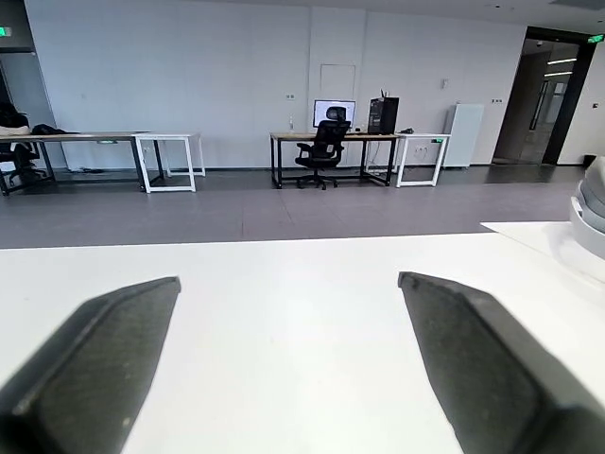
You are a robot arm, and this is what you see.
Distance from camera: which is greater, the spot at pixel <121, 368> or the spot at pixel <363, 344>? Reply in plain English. In terms of distance to the camera, between the spot at pixel <121, 368> and the spot at pixel <363, 344> the larger belongs to the spot at pixel <363, 344>.
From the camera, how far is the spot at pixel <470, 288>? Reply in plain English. As far as I can tell, the spot at pixel <470, 288> is 2.8 inches from the camera.
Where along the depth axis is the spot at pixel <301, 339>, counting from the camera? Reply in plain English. From the viewpoint of this photo, the spot at pixel <301, 339> is 9.2 inches away.
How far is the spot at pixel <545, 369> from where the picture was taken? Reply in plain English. Along the camera's viewing axis, the spot at pixel <545, 369> is 2.0 inches out.
